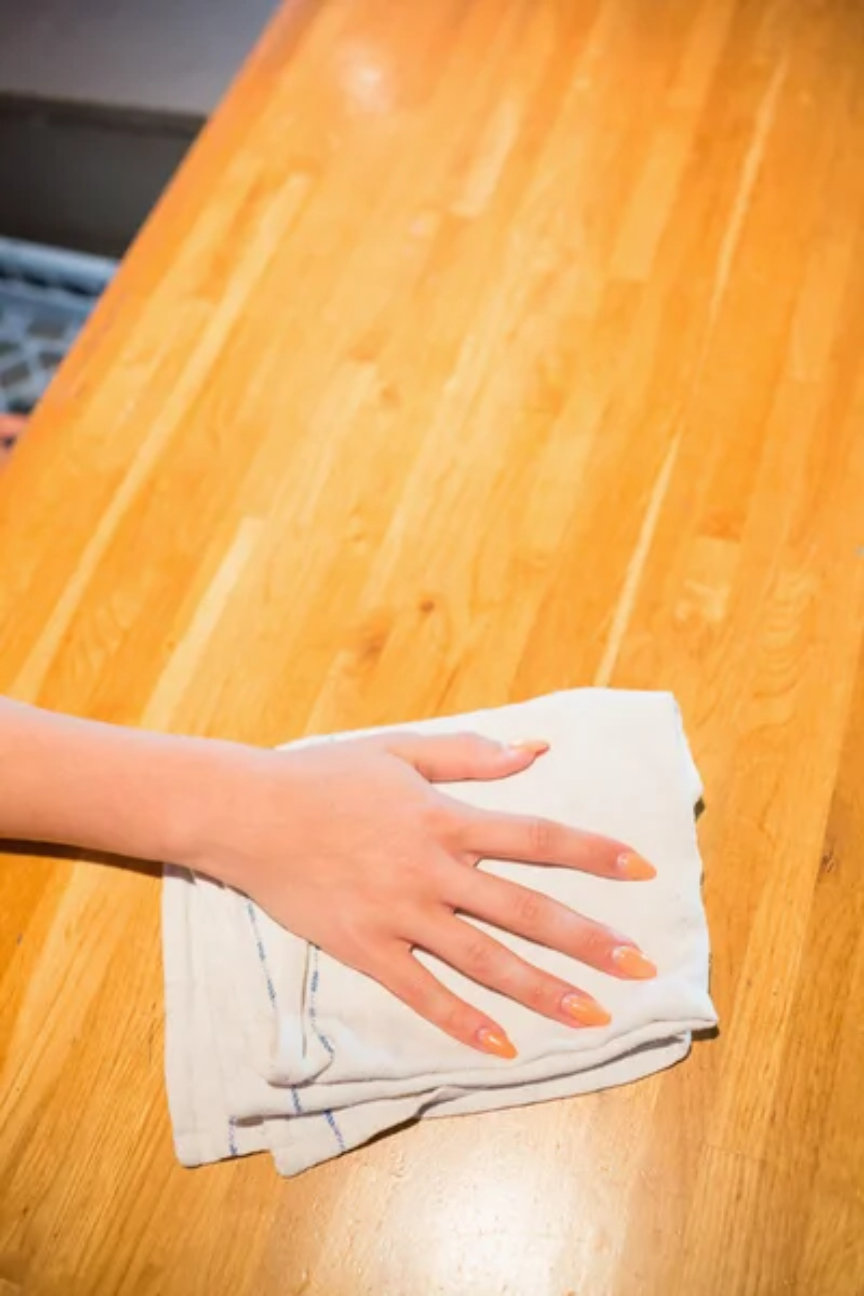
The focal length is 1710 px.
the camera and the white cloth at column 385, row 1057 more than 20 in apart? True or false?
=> True.
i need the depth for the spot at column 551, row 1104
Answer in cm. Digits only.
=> 65.9
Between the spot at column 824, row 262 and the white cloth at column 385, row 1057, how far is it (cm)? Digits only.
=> 46.3
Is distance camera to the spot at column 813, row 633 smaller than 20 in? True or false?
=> False.
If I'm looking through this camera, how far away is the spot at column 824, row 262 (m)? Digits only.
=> 0.863
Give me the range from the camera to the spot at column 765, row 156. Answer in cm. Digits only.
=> 91.1
